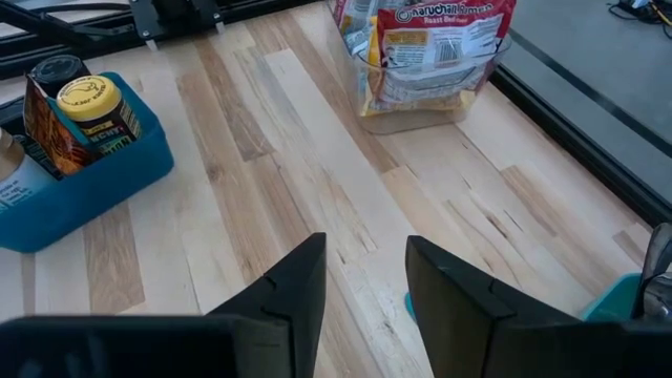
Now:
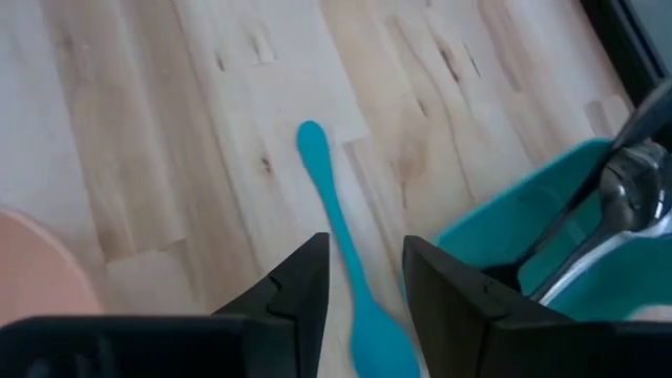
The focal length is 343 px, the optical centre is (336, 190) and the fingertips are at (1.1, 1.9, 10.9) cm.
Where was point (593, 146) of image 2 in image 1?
[632, 277]
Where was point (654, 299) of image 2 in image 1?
out of view
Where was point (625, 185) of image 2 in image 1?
[666, 305]
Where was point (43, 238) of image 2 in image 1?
out of view
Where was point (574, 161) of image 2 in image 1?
[622, 289]
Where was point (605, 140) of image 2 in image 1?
[638, 272]
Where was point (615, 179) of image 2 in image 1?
[657, 300]
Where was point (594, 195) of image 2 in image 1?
[647, 315]
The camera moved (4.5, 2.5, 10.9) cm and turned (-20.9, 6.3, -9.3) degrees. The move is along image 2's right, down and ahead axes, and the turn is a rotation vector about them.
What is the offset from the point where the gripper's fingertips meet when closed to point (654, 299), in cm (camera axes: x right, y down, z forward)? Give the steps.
Match in image 1: out of view, so can't triangulate
Depth ≈ 19.4 cm
Right of the camera ≈ 18.2 cm
Down from the camera ≈ 6.3 cm
From the fingertips = (right, down, depth) - fingertips = (18.2, 6.3, 19.4) - (1.1, 1.9, 10.9) = (17.1, 4.4, 8.5) cm
Between the fingers? no
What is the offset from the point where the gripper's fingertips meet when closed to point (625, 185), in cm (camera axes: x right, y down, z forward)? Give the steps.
Match in image 1: (666, 305)
Lens distortion: small
Without the rotation = (666, 305) rotated by (20.9, -6.3, 9.3) degrees = (571, 213)
Disparity in x = 571 - 625 = -54 px
Pixels from centre = 571 - 336 = 235 px
Depth = (focal length * move right - pixels from centre * move ahead) / disparity = (343 * 4.5 - 235 * 10.9) / (-54) = (1543.5 - 2561.5) / (-54) = -1018 / (-54) = 18.9 cm
Right of the camera ≈ 16.2 cm
Down from the camera ≈ -0.3 cm
From the fingertips = (right, down, depth) - fingertips = (16.2, -0.3, 18.9) - (1.1, 1.9, 10.9) = (15.1, -2.2, 8.0) cm
Between the fingers? no
